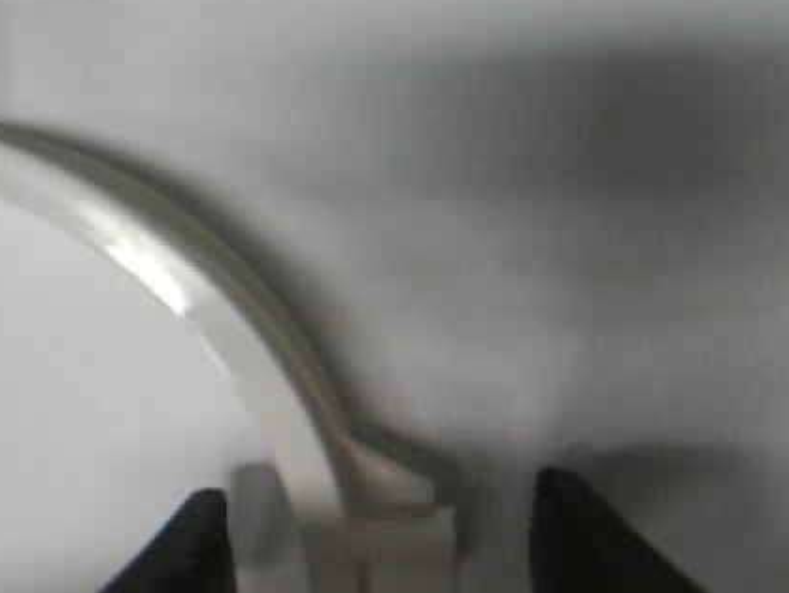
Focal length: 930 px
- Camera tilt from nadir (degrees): 7 degrees
